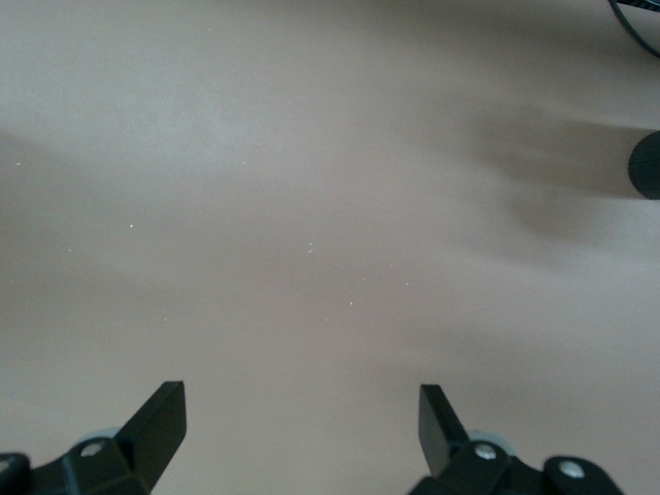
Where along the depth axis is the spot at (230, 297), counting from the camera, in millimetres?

Estimated at 588 mm.

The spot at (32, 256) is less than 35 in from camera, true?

Yes

